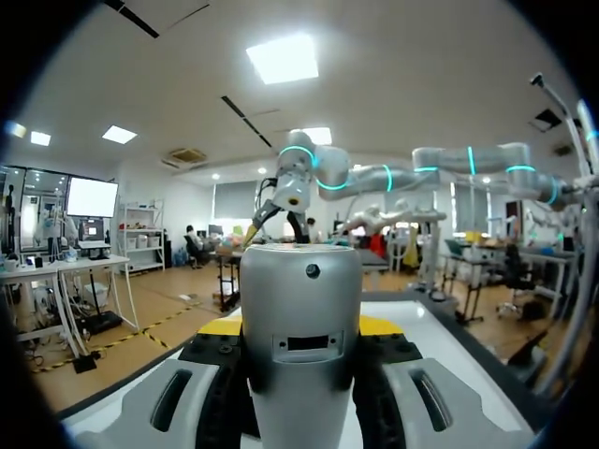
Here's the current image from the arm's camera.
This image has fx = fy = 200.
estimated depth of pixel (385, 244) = 4.40 m.
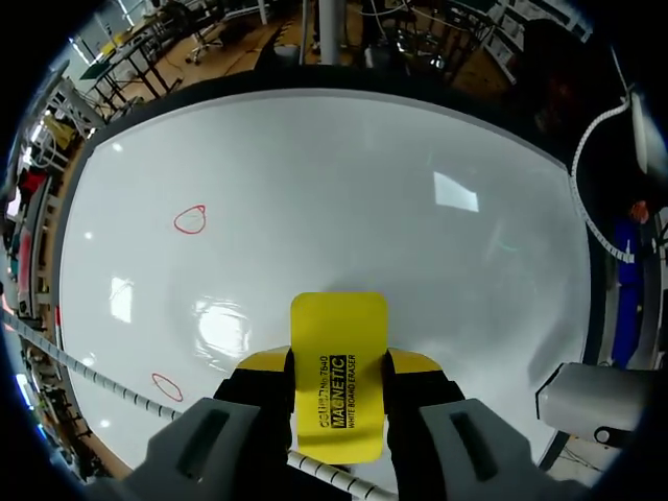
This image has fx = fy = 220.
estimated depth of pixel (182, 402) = 0.13 m.
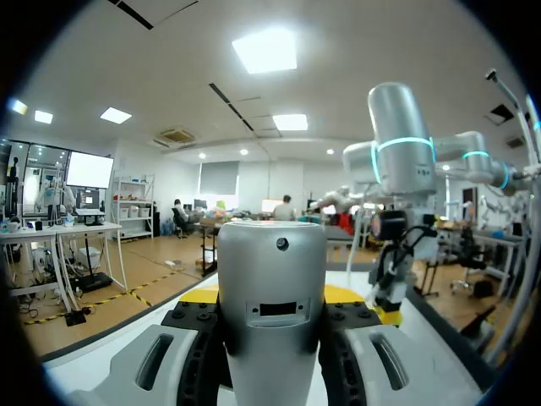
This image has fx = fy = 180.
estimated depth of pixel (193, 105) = 2.40 m.
